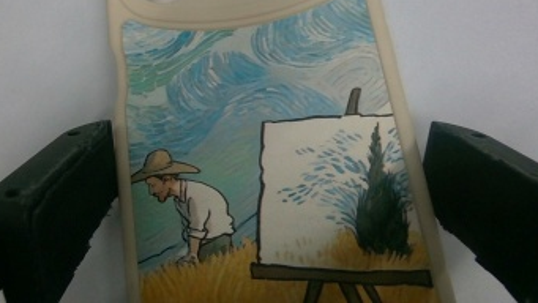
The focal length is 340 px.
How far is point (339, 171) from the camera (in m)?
0.080
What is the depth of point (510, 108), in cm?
10.3
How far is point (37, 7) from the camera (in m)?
0.123
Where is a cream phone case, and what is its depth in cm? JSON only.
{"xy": [278, 213], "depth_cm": 7.9}
